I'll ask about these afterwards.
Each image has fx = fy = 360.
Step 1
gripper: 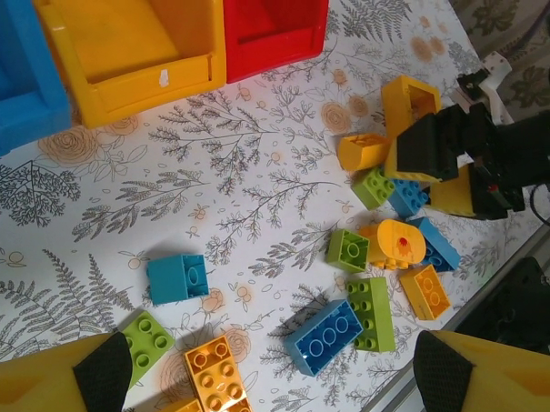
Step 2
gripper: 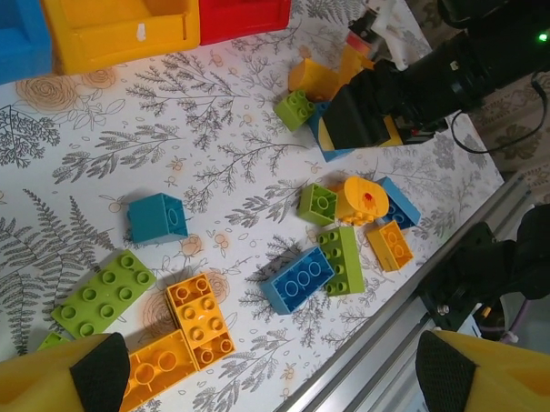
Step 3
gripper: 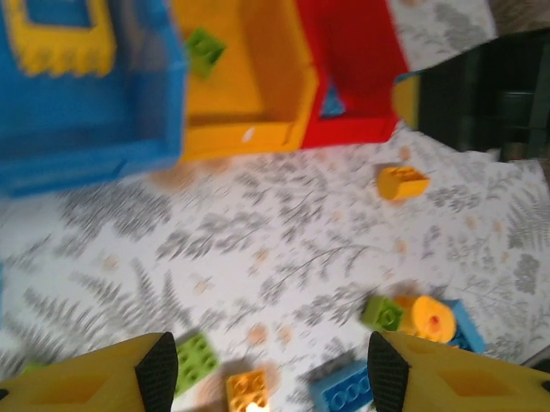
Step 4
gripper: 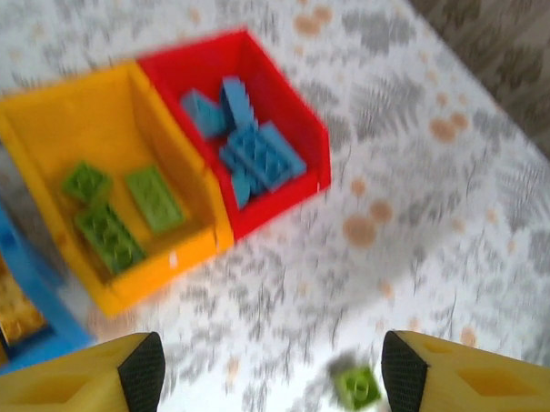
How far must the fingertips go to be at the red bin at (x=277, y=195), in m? 0.240
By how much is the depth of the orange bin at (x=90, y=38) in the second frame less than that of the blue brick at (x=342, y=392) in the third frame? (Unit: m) 0.057
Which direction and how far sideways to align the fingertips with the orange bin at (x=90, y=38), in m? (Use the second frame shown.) left: 0.129
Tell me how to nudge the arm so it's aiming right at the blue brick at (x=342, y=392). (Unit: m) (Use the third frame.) right: 0.065 / down: 0.201
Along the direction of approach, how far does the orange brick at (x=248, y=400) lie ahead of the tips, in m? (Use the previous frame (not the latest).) 0.117
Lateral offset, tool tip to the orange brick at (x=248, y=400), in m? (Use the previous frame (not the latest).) left: 0.016
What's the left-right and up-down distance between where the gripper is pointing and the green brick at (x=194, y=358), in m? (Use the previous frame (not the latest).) left: 0.057 / down: 0.144
